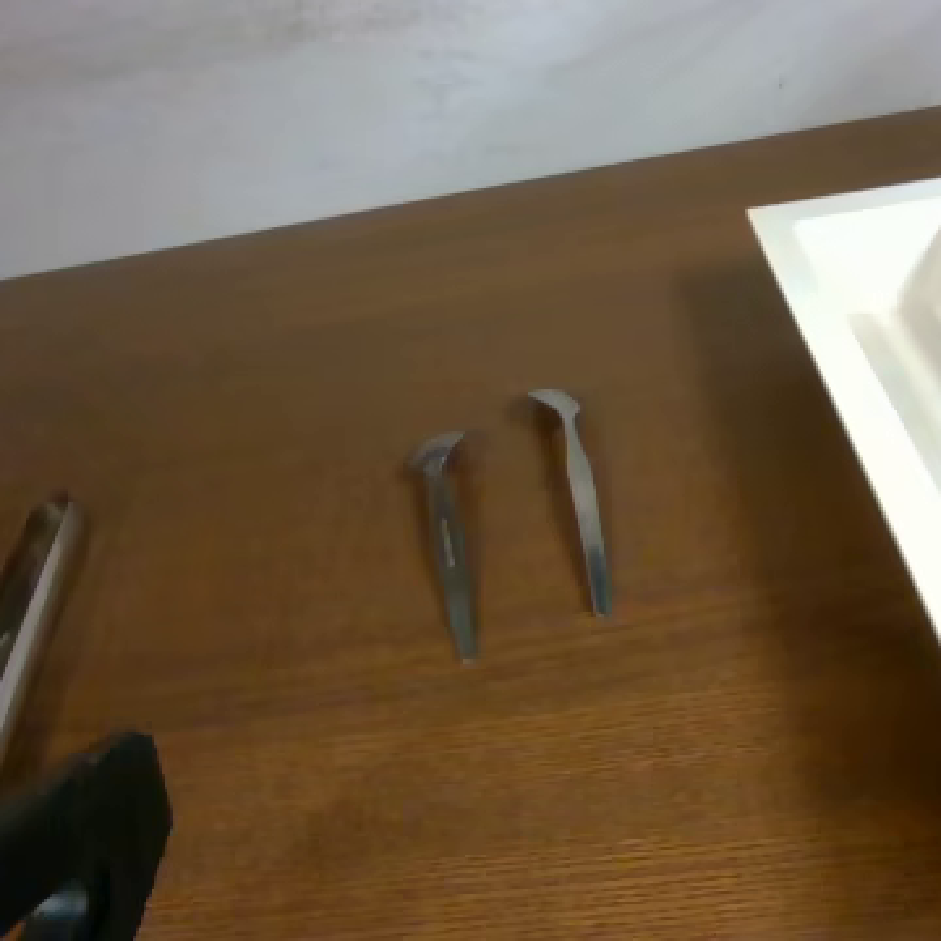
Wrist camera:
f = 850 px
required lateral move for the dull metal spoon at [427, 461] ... left
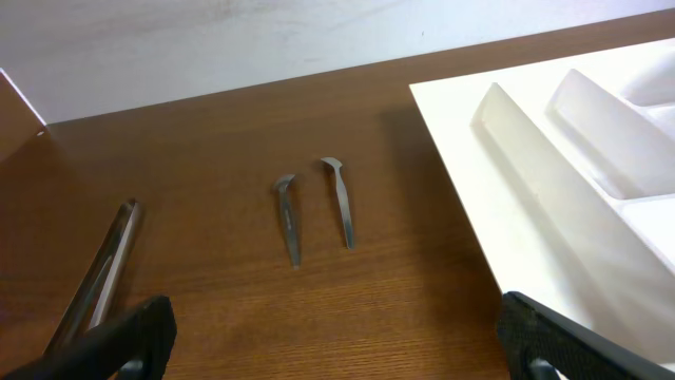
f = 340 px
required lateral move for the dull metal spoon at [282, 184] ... left
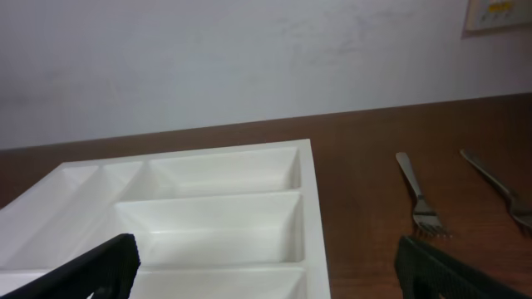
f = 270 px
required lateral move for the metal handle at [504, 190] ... right
